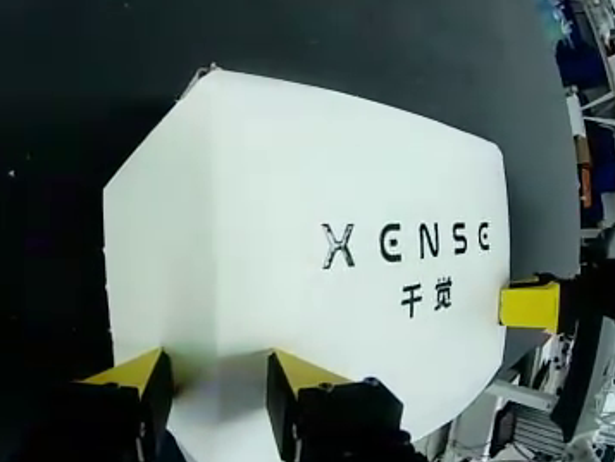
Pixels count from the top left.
(1) Work out how far pixel 262,4 is from the camera's viewpoint. I need it in m. Tell me briefly.
Solution: 0.156 metres from the camera.
(2) I'd like the distance from the camera to pixel 133,307. I need it in m. Answer in a sentence.
Solution: I'd estimate 0.108 metres.
(3) Quick one: depth of pixel 193,143, in m? Answer in a sentence.
Solution: Its depth is about 0.096 metres.
(4) What is the distance between the camera and pixel 233,21, in m? Tell me briefly.
Solution: Approximately 0.147 metres.
